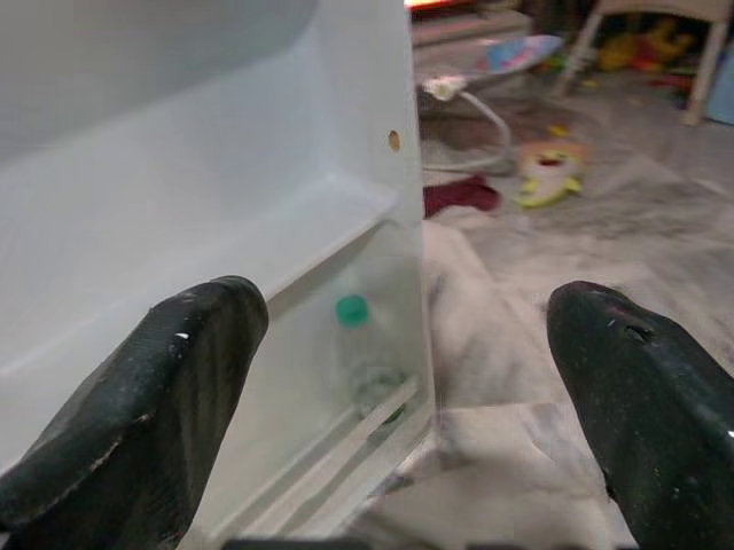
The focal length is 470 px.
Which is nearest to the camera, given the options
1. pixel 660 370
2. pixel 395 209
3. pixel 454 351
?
pixel 660 370

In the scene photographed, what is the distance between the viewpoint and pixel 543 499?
78.4 cm

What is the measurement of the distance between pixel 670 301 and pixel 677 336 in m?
1.17

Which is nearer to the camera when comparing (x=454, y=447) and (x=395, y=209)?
(x=395, y=209)

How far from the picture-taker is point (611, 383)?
0.08m

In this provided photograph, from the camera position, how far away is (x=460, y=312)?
1104mm

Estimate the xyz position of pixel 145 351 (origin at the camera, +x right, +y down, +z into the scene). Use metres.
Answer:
(-0.032, 0.011, 0.065)

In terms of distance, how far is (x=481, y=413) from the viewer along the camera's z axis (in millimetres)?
910

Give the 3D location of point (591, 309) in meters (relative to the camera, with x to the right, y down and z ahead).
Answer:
(0.040, 0.006, 0.085)

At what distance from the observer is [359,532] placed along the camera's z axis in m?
0.77

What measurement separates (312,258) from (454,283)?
2.944ft

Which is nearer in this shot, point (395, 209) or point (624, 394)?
point (624, 394)

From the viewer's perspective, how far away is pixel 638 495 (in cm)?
7.2

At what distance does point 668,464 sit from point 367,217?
0.30 metres

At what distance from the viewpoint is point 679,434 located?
0.06 m

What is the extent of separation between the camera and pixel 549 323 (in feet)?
0.35

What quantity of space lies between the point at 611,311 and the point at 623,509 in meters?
0.03

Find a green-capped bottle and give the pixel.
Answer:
[359, 356]
